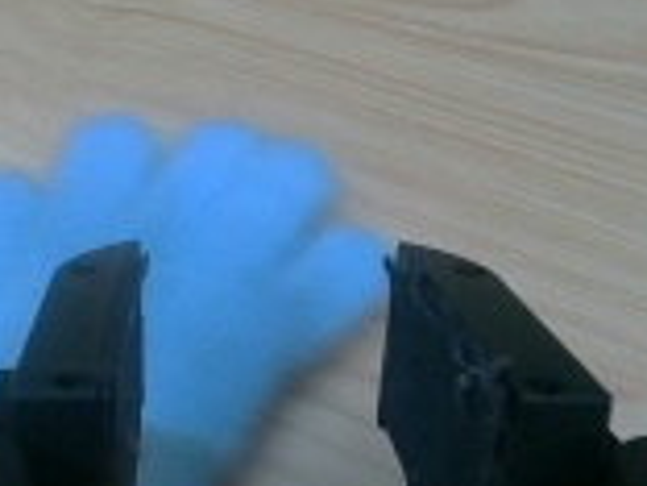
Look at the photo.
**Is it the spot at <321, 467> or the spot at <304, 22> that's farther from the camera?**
spot at <304, 22>

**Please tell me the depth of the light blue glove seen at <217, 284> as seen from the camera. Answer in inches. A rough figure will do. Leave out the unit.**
7

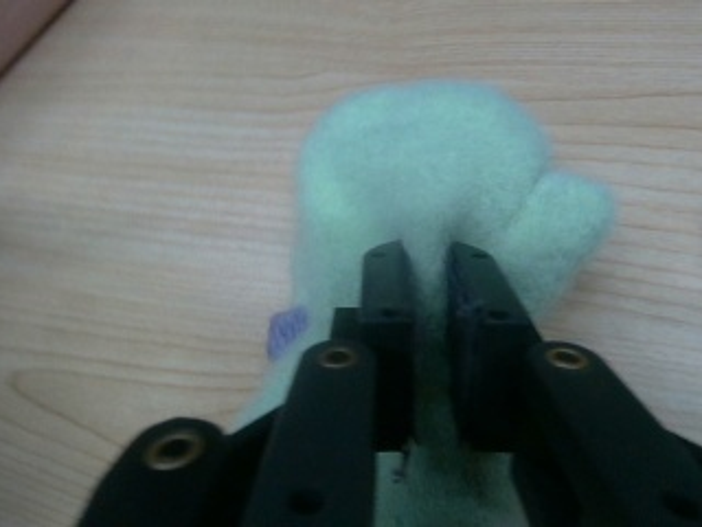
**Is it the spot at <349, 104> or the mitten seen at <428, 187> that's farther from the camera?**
spot at <349, 104>

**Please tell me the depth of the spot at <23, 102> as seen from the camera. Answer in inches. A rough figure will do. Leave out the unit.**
8

